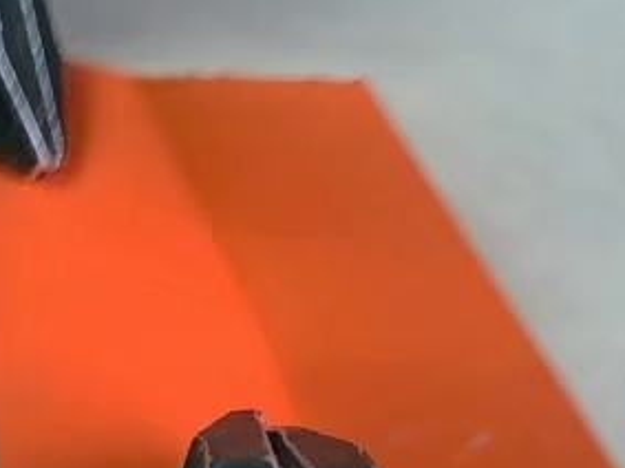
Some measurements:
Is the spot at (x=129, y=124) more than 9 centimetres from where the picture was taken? Yes
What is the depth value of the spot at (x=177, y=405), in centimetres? Around 11.2 centimetres
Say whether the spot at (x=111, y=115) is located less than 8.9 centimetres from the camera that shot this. No
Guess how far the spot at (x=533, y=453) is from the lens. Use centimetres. Around 11.8 centimetres
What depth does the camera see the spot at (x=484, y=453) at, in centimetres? Around 11.6 centimetres
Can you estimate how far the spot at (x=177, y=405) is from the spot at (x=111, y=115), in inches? Around 2.4 inches
